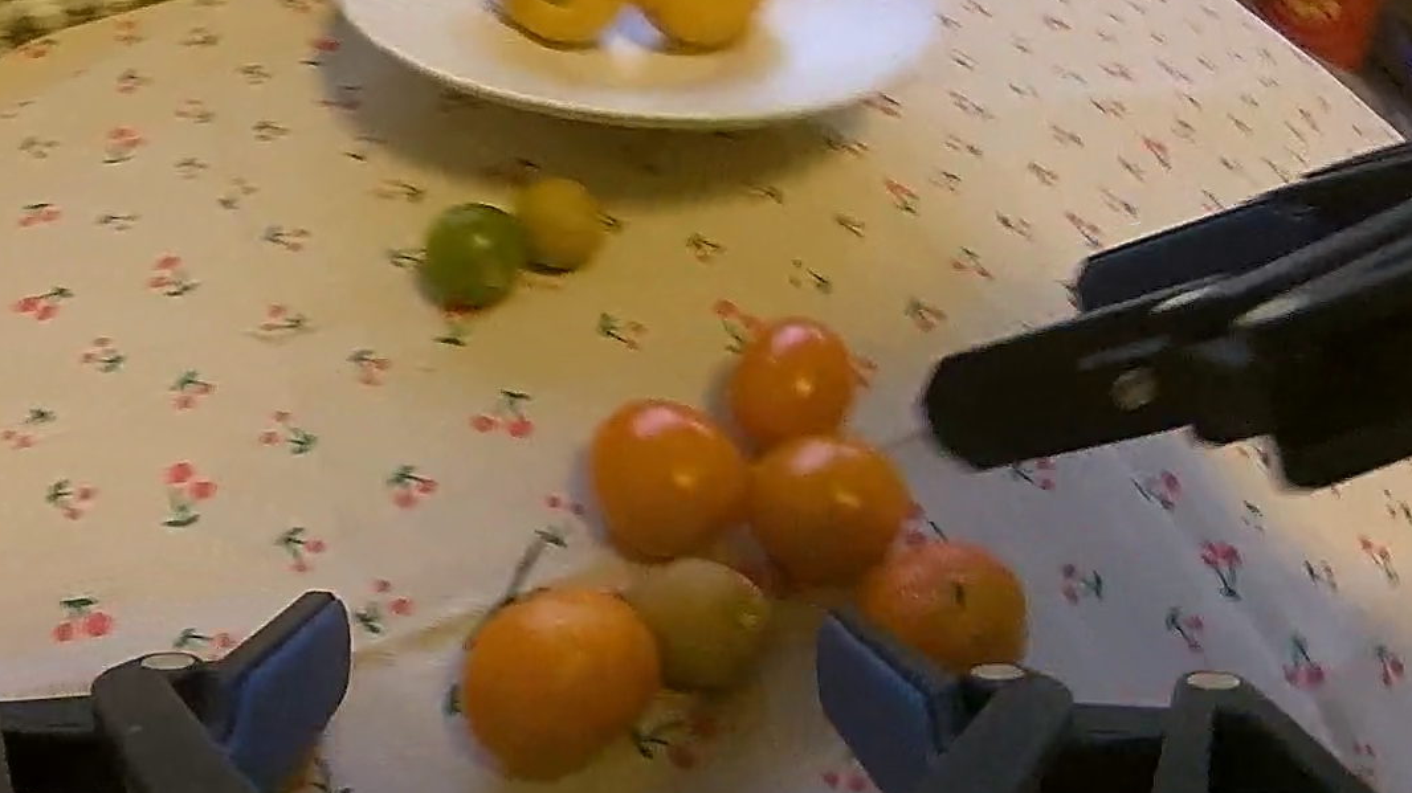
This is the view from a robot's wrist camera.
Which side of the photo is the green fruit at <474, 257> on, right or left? left
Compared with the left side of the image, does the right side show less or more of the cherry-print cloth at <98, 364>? less
